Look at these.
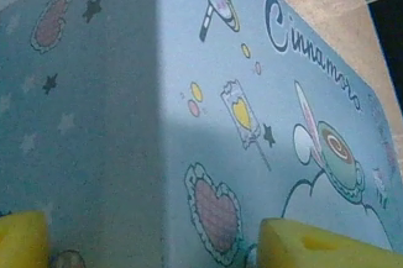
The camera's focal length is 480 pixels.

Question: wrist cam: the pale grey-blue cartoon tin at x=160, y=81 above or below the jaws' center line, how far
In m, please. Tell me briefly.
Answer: 0.029 m up in the wrist view.

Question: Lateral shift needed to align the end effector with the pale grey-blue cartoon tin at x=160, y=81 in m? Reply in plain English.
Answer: For the pale grey-blue cartoon tin at x=160, y=81: 0.001 m to the right.

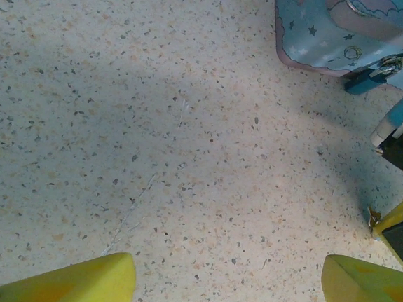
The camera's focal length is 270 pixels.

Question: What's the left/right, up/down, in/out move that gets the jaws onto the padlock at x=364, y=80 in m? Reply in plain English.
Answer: Looks like 0.115 m to the right, 0.034 m up and 0.176 m forward.

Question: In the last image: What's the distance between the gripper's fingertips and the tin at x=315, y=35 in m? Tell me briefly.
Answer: The gap is 0.173 m.

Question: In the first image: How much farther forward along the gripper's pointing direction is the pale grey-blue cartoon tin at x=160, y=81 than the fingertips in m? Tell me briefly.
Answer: It's 0.012 m.

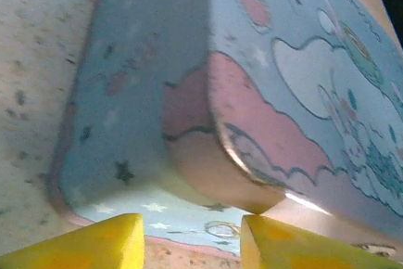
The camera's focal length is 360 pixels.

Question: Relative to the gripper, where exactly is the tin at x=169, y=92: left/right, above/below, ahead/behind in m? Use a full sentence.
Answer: 0.005 m to the left, 0.036 m up and 0.009 m forward to get there.

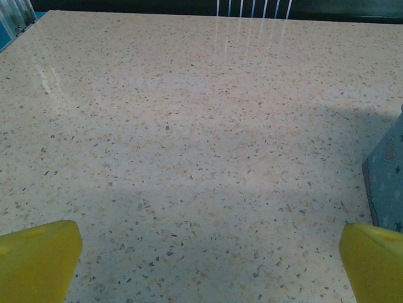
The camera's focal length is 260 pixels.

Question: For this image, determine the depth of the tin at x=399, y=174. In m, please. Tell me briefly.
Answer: Roughly 0.158 m from the viewpoint.

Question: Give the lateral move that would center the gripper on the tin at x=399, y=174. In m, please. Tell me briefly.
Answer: That's 0.114 m to the right.

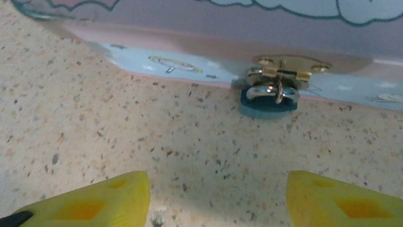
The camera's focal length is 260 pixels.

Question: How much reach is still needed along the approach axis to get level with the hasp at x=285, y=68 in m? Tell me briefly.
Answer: Close to 0.008 m.

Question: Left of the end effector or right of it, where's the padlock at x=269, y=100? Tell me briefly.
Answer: The padlock at x=269, y=100? right.

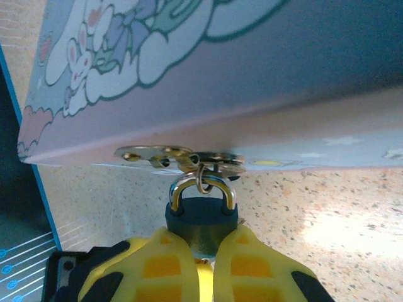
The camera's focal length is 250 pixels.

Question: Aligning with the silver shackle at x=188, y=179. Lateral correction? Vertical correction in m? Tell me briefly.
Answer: That's 0.006 m to the left and 0.025 m up.

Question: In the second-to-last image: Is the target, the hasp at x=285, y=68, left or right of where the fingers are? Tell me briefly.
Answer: I'm going with right.

